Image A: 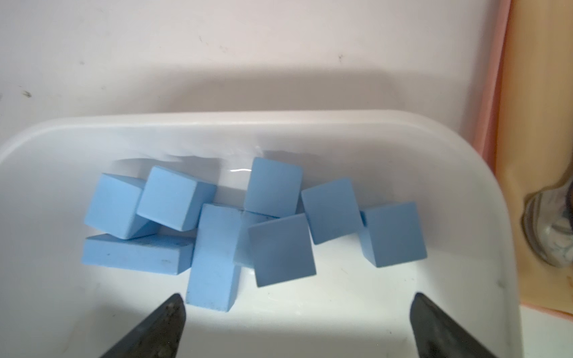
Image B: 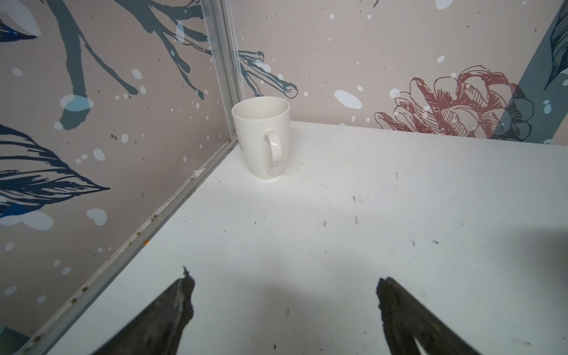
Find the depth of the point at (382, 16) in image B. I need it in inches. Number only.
13.8
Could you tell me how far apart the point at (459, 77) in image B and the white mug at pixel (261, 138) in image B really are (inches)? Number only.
15.2
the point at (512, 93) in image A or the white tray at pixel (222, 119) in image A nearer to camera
white tray at pixel (222, 119) in image A
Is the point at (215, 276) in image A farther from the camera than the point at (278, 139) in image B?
No
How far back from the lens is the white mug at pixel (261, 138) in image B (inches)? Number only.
10.3
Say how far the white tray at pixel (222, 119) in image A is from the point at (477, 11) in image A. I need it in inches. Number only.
8.0
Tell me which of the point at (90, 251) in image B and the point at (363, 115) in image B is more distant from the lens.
point at (363, 115) in image B
